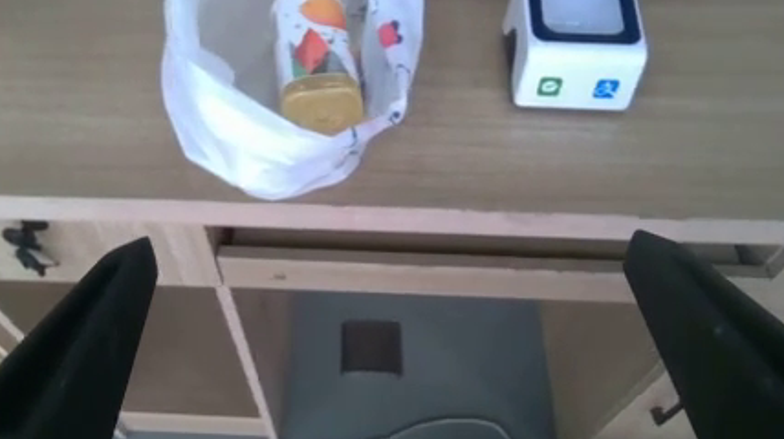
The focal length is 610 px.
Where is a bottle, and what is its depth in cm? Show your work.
Pixel: (321, 99)
Endpoints: (277, 55), (350, 48)
Size in pixels = √((350 − 277)² + (55 − 48)²) = 73 px
Physical size ≈ 5.6 cm
Depth = focal length × physical size / size in pixels = 610 × 5.6 / 73 = 46.8 cm
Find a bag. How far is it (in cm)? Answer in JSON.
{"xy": [272, 158], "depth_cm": 40.3}
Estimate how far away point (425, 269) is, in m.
0.549
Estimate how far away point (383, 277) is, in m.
0.563
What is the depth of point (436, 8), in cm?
59.1
